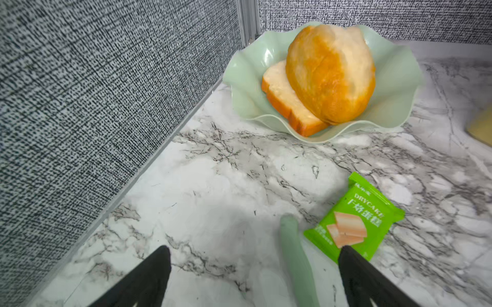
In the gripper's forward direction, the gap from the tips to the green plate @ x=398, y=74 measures 15.7 cm.
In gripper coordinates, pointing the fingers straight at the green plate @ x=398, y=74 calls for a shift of 17.6 cm right and 7.7 cm up.
